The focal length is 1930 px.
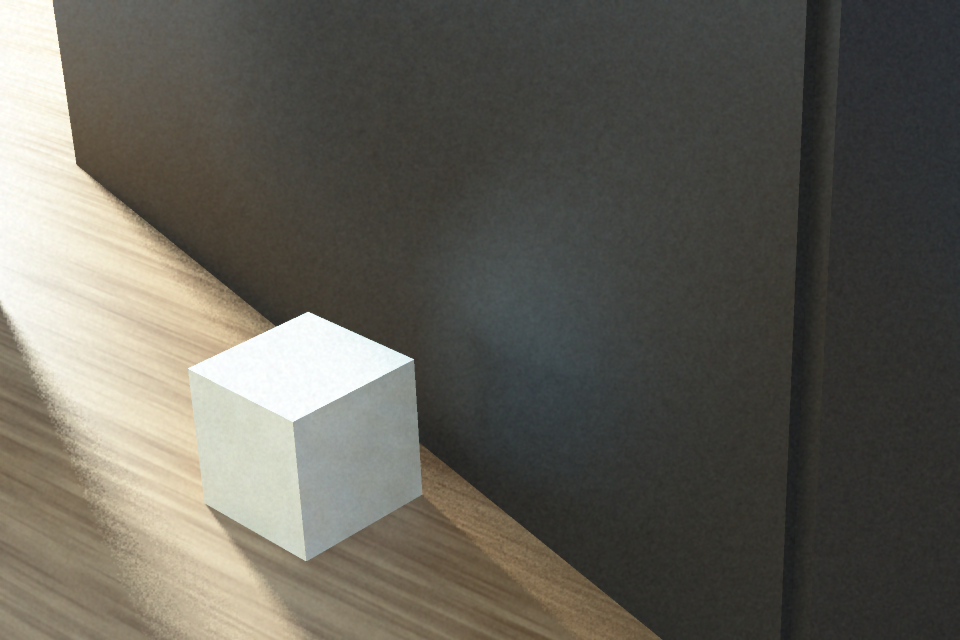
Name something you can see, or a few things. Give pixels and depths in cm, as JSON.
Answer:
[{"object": "block", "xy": [307, 433], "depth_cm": 57.0}]

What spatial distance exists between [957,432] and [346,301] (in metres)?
0.243

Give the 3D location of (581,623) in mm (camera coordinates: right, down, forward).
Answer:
(29, 87, 554)

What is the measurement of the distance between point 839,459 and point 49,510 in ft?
0.888

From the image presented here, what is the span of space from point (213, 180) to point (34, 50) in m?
0.317

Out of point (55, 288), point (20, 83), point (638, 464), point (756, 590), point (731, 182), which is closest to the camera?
point (731, 182)

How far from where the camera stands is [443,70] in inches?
22.06

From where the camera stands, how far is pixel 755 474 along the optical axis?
1.587 ft

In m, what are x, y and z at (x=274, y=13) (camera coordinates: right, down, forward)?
(-0.069, -0.103, 0.647)

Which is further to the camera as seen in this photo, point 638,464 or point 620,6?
point 638,464

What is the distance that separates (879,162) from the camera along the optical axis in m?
0.438

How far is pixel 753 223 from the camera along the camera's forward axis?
45.5 cm

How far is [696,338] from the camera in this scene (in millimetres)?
489

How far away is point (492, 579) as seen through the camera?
0.575m

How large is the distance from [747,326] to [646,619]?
0.389 ft

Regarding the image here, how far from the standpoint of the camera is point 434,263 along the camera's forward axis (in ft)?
1.968

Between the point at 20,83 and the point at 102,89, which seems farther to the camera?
the point at 20,83

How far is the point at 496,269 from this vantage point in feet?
1.861
